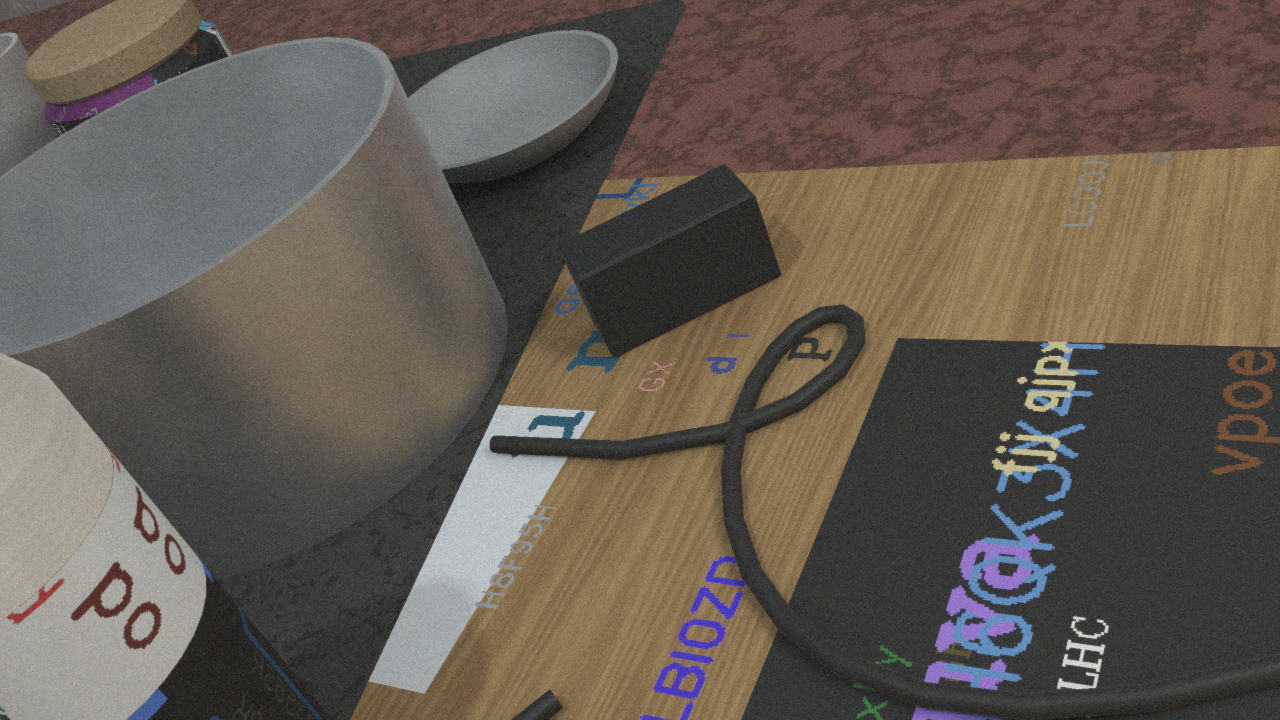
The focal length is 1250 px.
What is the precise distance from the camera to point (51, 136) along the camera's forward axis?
0.632 m

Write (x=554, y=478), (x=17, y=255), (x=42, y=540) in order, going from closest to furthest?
1. (x=42, y=540)
2. (x=554, y=478)
3. (x=17, y=255)

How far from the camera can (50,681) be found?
0.220 metres

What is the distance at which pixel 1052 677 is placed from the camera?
262mm

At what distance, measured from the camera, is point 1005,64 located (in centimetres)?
195.7

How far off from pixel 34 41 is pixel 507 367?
4340 mm

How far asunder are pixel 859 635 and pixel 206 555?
0.657 feet

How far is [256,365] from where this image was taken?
1.117ft

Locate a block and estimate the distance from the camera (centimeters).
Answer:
[671,259], 38.5 centimeters

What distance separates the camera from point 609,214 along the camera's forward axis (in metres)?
0.468

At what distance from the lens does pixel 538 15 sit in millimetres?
2787

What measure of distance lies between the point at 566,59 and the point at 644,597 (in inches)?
12.17

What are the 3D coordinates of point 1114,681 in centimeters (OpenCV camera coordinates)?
(9.7, 6.6, 25.6)

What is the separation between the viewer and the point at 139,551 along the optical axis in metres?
0.234

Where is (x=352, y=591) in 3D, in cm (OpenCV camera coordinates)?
(-8.2, 6.6, 35.5)

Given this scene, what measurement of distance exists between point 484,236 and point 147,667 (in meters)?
0.277

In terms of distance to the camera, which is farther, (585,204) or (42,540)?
(585,204)
